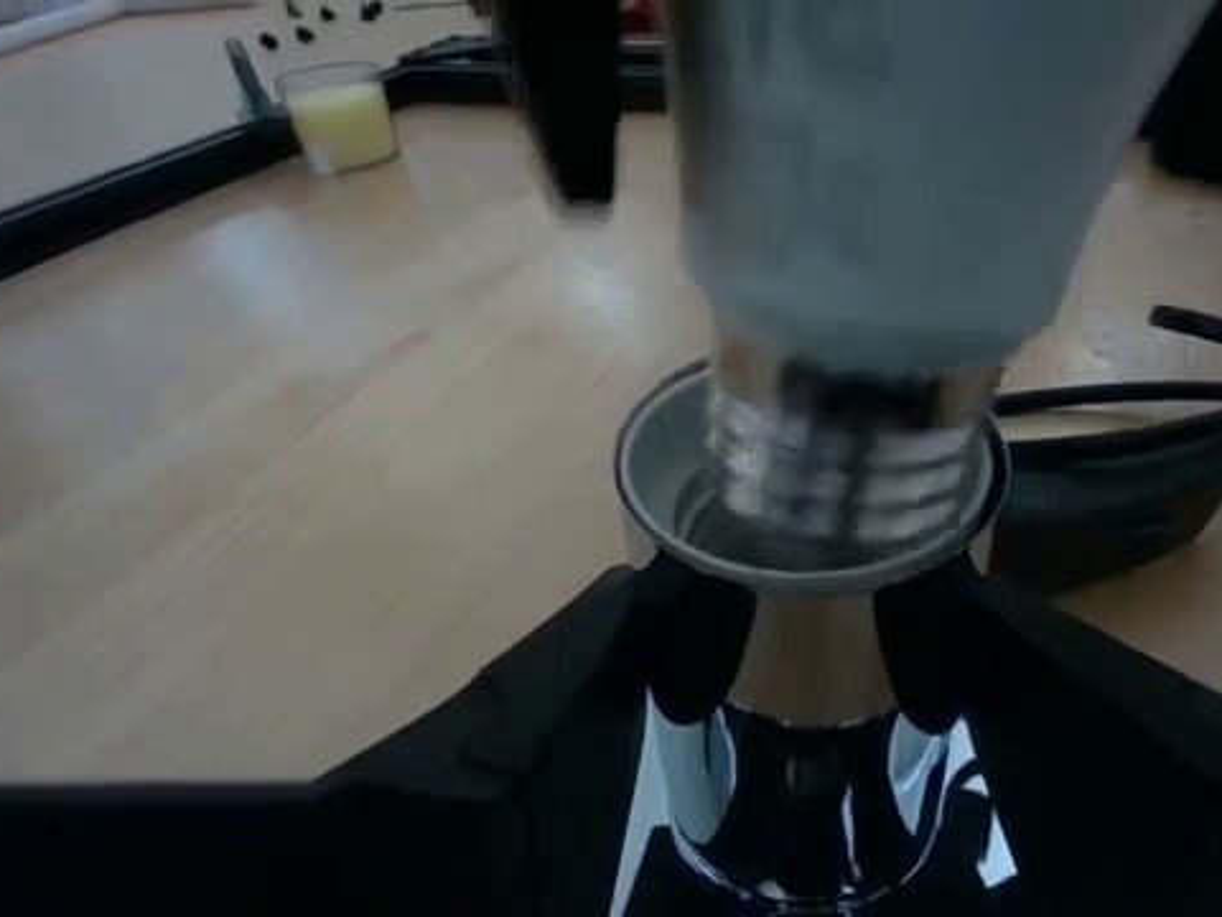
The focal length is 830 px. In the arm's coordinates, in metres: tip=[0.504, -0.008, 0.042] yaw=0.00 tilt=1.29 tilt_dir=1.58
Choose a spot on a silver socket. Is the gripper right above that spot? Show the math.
Silver socket: pixel (808, 485)
Where the gripper would land: (789, 795)
Offset right in the picture ≈ -0.001 m
Offset up in the picture ≈ -0.018 m, ignoring height (the point only appears above the landing spot because of the viewpoint)
Picture right, in the arm's axes = (cos(yaw), sin(yaw)) = (cos(0.00), sin(0.00)) = (1.000, 0.000)
Picture up, in the arm's axes = (-sin(yaw), cos(yaw)) = (0.000, 1.000)
Move = offset right × picture right + offset up × picture up = -0.001 × (1.000, 0.000) + (-0.018) × (0.000, 1.000) = (-0.001, -0.018) m
Target = tip + move = (0.504, -0.008) + (-0.001, -0.018) = (0.503, -0.026) m
Length of the move = √((-0.001)² + (-0.018)²) = 0.018 m
Lined up (within 0.02 m)? 0.018 < 0.02, so yes
